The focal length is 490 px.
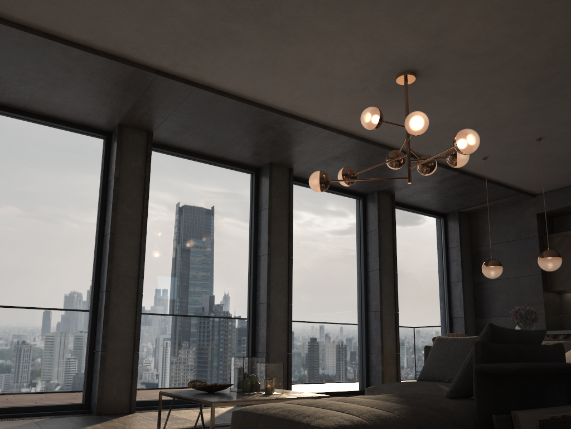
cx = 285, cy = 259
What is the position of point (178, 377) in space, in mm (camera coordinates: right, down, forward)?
(-1205, 1325, 5558)

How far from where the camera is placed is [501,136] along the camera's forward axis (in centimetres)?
562

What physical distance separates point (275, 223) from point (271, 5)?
3069 mm

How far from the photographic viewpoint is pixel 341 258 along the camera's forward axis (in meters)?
7.18

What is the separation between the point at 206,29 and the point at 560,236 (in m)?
6.13

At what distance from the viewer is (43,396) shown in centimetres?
477

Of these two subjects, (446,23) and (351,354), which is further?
(351,354)

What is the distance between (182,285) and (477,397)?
158 inches

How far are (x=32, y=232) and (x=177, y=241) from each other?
60.1 inches

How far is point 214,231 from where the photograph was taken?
19.9ft

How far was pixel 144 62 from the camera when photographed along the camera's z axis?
13.9 feet

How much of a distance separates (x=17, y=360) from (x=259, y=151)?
3441mm

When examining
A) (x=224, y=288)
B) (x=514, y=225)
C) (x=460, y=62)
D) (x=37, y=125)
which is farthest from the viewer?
(x=514, y=225)

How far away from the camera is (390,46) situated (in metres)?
3.98

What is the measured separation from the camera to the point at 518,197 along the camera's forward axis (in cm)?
765

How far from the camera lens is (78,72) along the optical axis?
4.33 metres

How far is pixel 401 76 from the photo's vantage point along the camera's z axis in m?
4.36

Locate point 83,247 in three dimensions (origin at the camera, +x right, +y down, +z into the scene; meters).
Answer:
(-2.12, -0.13, 5.19)

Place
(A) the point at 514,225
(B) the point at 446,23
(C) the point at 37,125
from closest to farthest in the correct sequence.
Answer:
(B) the point at 446,23, (C) the point at 37,125, (A) the point at 514,225

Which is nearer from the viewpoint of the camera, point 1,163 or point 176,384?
point 1,163

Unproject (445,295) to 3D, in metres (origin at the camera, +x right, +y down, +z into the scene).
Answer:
(2.72, 0.61, 8.38)

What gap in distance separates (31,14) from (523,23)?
3.67 meters

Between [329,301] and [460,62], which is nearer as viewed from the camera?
[460,62]
